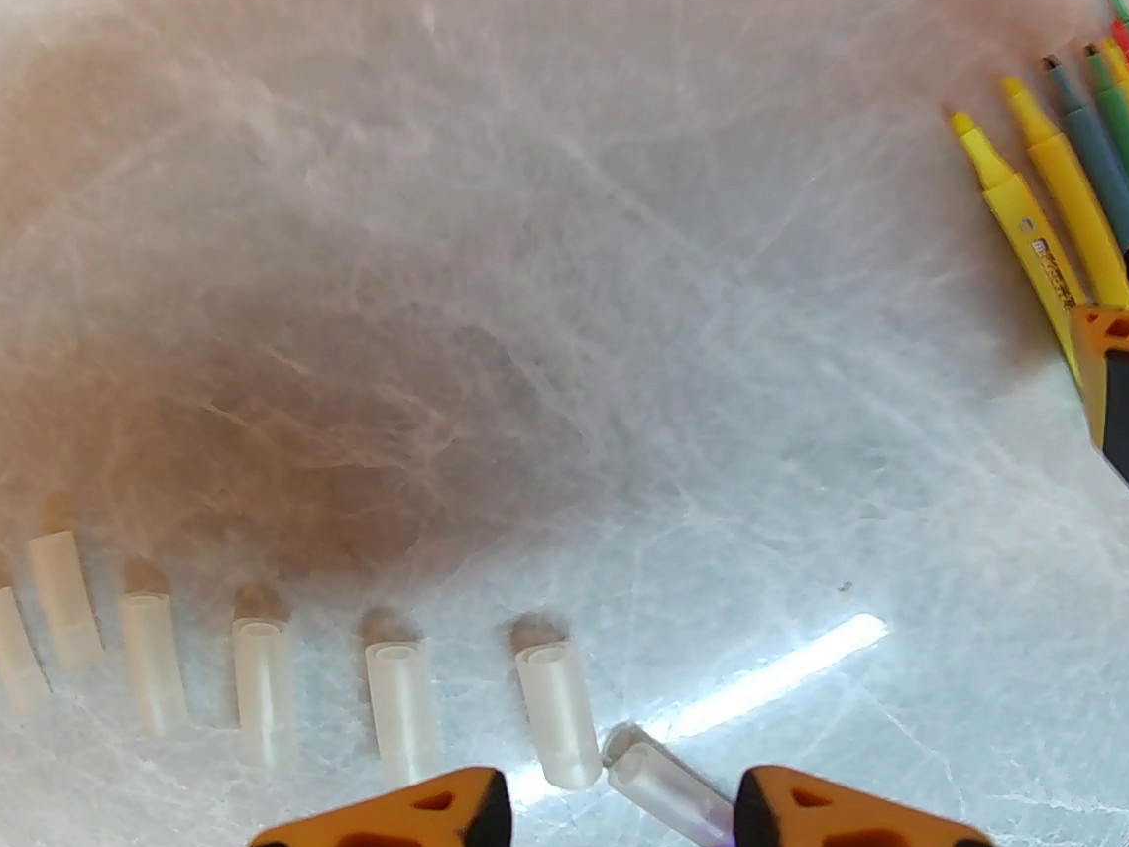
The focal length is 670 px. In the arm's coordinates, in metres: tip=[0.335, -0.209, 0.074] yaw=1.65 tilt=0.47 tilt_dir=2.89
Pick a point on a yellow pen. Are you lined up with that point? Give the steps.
Yellow pen: at (1008, 194)
Spot straight below the gripper: (526, 634)
Error right in the picture ≈ 0.147 m
Error up in the picture ≈ 0.128 m
Picture right, in the arm's axes = (cos(yaw), sin(yaw)) = (cos(1.65), sin(1.65)) = (-0.079, 0.997)
Picture up, in the arm's axes = (-sin(yaw), cos(yaw)) = (-0.997, -0.079)
Move = error right × picture right + error up × picture up = 0.147 × (-0.079, 0.997) + 0.128 × (-0.997, -0.079) = (-0.139, 0.136) m
Goal = tip + move = (0.335, -0.209) + (-0.139, 0.136) = (0.196, -0.073) m
Length of the move = √((-0.139)² + 0.136²) = 0.194 m
Lined up (within 0.02 m)? 0.194 ≥ 0.02, so no
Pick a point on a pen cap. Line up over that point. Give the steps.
Pen cap: at (554, 688)
Spot straight below the gripper: (526, 634)
Error right in the picture ≈ 0.007 m
Error up in the picture ≈ -0.015 m
Picture right, in the arm's axes = (cos(yaw), sin(yaw)) = (cos(1.65), sin(1.65)) = (-0.079, 0.997)
Picture up, in the arm's axes = (-sin(yaw), cos(yaw)) = (-0.997, -0.079)
Move = error right × picture right + error up × picture up = 0.007 × (-0.079, 0.997) + (-0.015) × (-0.997, -0.079) = (0.014, 0.008) m
Goal = tip + move = (0.335, -0.209) + (0.014, 0.008) = (0.349, -0.201) m
Length of the move = √(0.014² + 0.008²) = 0.016 m
Already lined up (within 0.02 m)? 0.016 < 0.02, so yes
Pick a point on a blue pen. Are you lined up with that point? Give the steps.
Blue pen: at (1078, 120)
Spot straight below the gripper: (526, 634)
Error right in the picture ≈ 0.205 m
Error up in the picture ≈ 0.176 m
Picture right, in the arm's axes = (cos(yaw), sin(yaw)) = (cos(1.65), sin(1.65)) = (-0.079, 0.997)
Picture up, in the arm's axes = (-sin(yaw), cos(yaw)) = (-0.997, -0.079)
Move = error right × picture right + error up × picture up = 0.205 × (-0.079, 0.997) + 0.176 × (-0.997, -0.079) = (-0.192, 0.190) m
Goal = tip + move = (0.335, -0.209) + (-0.192, 0.190) = (0.143, -0.019) m
Length of the move = √((-0.192)² + 0.190²) = 0.270 m
Lined up (within 0.02 m)? 0.270 ≥ 0.02, so no
